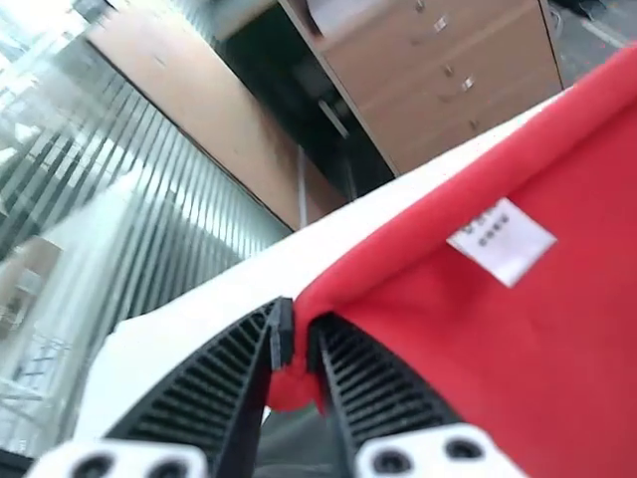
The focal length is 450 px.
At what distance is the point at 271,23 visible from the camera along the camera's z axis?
1.701 metres

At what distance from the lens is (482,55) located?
4.187ft

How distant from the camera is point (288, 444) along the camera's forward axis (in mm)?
295

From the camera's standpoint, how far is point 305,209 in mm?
1486

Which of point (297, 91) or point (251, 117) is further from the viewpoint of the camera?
point (297, 91)

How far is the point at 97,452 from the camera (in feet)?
0.232

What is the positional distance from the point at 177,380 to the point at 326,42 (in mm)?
1259

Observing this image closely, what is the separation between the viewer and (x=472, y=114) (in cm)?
138.8

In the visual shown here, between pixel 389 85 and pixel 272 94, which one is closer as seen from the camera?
pixel 389 85

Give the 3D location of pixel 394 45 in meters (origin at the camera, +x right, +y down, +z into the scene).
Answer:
(0.210, -0.528, 1.238)

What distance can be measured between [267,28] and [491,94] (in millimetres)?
875

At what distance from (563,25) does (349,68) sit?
931mm

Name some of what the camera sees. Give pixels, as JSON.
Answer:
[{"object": "white tag", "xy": [502, 242]}]

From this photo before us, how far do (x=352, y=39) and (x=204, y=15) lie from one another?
0.666m

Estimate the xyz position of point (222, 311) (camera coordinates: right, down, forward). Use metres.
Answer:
(-0.108, 0.083, 0.508)

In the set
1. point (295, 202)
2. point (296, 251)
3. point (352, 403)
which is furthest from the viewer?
point (295, 202)

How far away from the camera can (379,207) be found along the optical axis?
0.456 metres

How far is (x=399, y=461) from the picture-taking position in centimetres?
7.3
